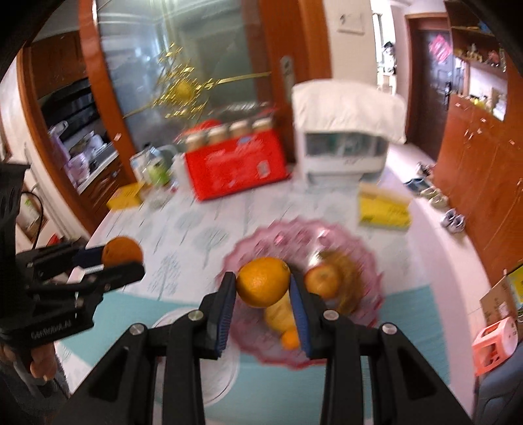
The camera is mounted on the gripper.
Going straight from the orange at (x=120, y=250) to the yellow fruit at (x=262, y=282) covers 0.118 metres.
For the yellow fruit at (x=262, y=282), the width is 0.030 metres.
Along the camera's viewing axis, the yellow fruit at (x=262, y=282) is 0.105 metres out.
